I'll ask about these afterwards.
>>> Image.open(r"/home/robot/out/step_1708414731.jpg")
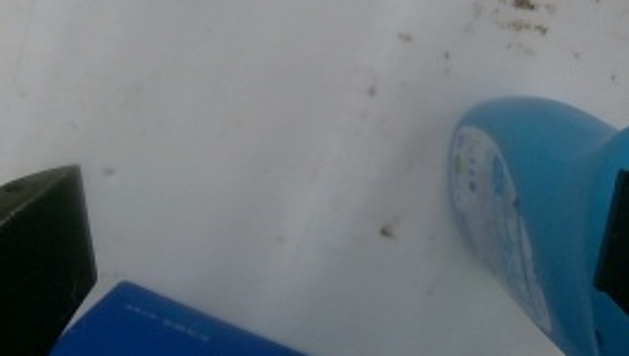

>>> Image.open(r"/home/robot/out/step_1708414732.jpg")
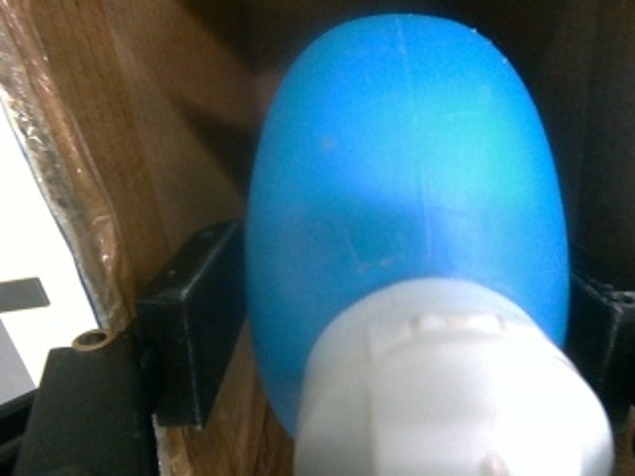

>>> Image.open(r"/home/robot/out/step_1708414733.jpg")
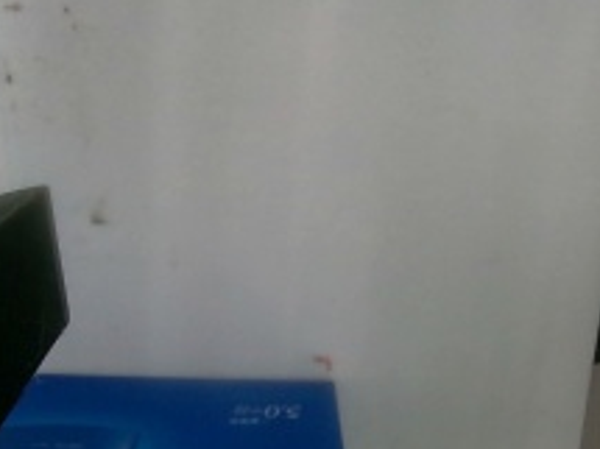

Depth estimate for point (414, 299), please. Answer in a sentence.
I'd say 312 mm.
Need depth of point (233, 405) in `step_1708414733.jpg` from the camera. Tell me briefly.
Estimated at 297 mm.
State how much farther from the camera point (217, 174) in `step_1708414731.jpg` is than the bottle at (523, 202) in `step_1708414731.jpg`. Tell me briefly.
112 mm.
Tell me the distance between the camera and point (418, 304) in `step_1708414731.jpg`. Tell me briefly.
Estimated at 291 mm.
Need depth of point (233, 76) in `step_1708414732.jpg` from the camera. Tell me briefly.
Estimated at 163 mm.
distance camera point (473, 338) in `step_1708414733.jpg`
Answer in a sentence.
I'd estimate 320 mm.
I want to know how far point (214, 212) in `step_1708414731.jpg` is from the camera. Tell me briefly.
Depth: 285 mm.
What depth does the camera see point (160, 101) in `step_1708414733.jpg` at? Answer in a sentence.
It's roughly 277 mm from the lens.
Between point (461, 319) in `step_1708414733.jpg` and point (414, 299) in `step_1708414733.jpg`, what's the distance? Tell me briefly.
Approximately 28 mm.
